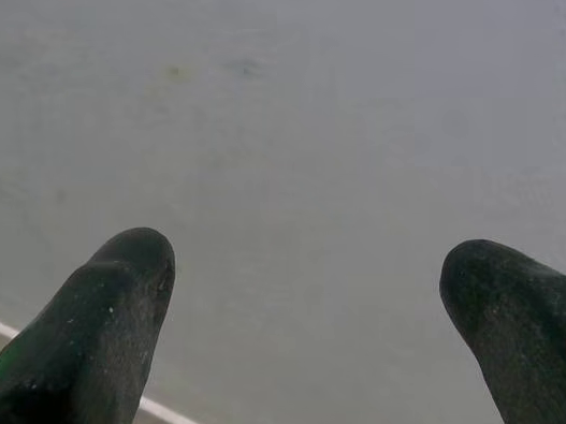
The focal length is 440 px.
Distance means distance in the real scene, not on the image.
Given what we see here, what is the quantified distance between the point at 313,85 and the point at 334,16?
56mm

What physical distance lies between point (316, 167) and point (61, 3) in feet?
0.971

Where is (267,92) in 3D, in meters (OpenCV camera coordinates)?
(-0.013, -0.106, 0.390)

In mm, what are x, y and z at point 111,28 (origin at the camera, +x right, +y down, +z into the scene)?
(-165, -176, 418)

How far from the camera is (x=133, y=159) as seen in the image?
0.483 metres

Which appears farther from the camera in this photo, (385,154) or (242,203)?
(242,203)

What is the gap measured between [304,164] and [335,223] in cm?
6.6

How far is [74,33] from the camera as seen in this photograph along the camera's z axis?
0.435 metres

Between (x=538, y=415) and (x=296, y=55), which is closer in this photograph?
(x=538, y=415)

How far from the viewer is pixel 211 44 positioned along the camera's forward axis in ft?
1.275

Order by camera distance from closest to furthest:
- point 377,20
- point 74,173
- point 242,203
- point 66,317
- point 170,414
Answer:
point 66,317, point 377,20, point 242,203, point 74,173, point 170,414

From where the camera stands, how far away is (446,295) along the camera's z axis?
0.335 feet

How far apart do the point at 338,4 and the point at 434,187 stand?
167 mm

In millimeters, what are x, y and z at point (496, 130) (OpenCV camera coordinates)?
(165, -63, 337)

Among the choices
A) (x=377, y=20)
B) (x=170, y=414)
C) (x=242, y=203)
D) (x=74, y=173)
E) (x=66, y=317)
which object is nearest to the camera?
(x=66, y=317)

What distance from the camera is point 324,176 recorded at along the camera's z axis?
0.407 meters

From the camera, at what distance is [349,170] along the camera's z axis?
39.5 cm

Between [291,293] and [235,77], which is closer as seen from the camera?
[235,77]

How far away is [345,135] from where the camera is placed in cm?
38.2

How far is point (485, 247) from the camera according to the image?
0.096 metres

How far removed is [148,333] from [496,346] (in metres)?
0.067

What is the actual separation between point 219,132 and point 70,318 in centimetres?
37.6

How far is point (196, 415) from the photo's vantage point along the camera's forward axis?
2.292ft
